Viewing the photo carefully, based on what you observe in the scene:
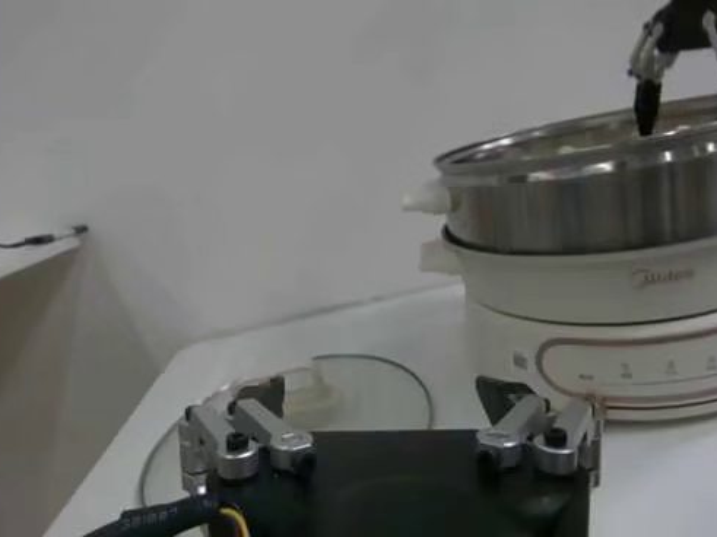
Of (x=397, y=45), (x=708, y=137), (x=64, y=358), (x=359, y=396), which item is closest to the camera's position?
(x=708, y=137)

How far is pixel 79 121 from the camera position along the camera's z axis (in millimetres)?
687

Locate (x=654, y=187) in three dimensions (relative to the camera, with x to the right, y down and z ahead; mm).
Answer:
(190, -52, 307)

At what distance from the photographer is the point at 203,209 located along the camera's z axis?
28.50 inches

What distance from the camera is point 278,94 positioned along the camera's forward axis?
686mm

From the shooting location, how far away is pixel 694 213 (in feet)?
1.009

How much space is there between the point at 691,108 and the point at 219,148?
1.908 ft

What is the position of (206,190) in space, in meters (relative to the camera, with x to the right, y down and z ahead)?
(-0.227, -0.116, 0.717)

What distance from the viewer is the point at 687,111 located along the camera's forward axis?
0.482 m

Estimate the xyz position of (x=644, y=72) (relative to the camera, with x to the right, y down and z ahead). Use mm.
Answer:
(268, -184, 448)

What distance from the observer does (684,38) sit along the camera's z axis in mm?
417

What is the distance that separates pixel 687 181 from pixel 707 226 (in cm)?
3.4

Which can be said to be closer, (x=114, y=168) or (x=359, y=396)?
(x=359, y=396)

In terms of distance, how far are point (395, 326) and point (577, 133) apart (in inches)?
12.81

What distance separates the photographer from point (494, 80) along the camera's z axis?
2.268 feet

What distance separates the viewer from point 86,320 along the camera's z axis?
2.496ft

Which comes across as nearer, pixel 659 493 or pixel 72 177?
pixel 659 493

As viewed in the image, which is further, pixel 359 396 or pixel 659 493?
pixel 359 396

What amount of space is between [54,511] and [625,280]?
98.8 centimetres

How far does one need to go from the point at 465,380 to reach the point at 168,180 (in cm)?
51.2

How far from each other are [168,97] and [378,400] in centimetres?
51.6

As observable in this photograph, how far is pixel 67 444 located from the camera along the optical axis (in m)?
0.814

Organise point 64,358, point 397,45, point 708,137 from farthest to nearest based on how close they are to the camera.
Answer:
point 64,358 > point 397,45 > point 708,137
